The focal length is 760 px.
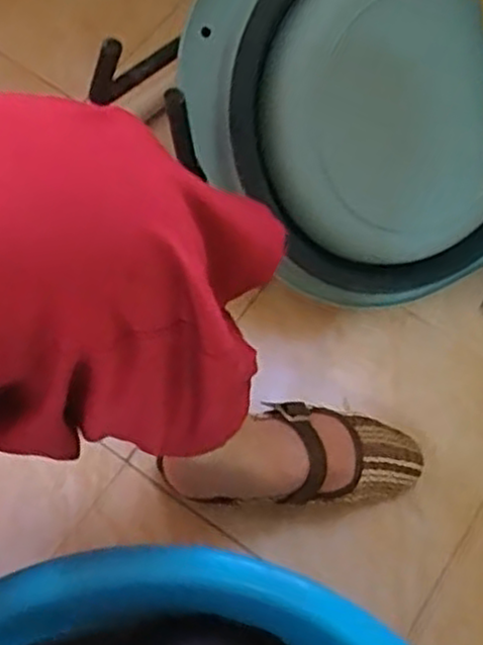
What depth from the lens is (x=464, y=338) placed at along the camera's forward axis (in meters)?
0.788

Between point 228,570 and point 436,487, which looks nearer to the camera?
point 228,570

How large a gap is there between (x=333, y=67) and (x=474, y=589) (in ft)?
1.588

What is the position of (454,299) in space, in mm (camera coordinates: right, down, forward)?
(223, -23, 806)

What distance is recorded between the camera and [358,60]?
2.196 ft

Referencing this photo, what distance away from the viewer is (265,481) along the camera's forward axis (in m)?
0.636

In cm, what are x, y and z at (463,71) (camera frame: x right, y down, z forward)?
(18.8, -21.2, 66.1)

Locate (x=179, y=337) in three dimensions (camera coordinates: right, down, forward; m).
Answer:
(-0.029, 0.007, 0.356)

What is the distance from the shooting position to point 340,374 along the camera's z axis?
2.477ft

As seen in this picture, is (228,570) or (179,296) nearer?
(179,296)

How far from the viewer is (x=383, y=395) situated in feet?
2.470

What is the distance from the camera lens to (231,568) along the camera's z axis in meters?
0.522

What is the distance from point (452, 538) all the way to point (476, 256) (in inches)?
11.27

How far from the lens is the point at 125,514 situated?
691mm

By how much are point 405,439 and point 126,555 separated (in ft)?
1.031

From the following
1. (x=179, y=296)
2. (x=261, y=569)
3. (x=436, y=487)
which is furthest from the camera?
(x=436, y=487)

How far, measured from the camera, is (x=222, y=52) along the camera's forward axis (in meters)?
0.678

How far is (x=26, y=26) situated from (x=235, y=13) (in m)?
0.256

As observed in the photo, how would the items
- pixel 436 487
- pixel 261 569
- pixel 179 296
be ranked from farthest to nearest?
1. pixel 436 487
2. pixel 261 569
3. pixel 179 296

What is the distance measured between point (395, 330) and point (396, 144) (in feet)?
0.619

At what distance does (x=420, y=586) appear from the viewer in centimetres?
68.5

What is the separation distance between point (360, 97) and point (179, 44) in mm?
172
